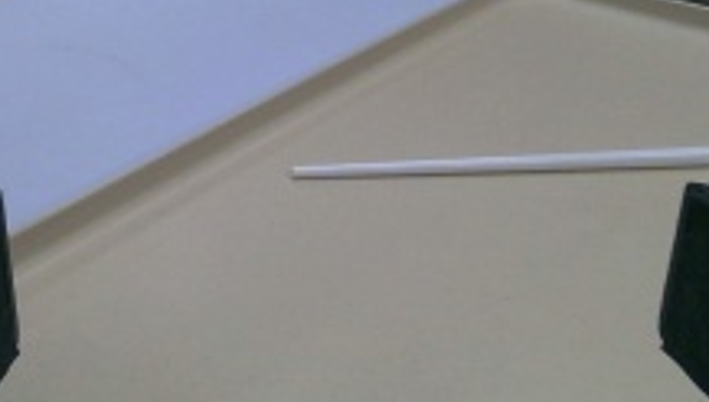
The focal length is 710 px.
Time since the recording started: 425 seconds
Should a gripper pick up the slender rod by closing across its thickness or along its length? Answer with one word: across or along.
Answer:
Across
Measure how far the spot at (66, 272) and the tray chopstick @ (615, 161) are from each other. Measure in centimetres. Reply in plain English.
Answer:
Going straight from the spot at (66, 272) to the tray chopstick @ (615, 161) covers 20.0 cm.
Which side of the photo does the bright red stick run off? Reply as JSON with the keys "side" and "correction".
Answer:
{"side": "right", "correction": "The stick is white, not bright red."}
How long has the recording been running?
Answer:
The recording has been running for 425 seconds.
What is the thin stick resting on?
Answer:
A beige tray-like surface
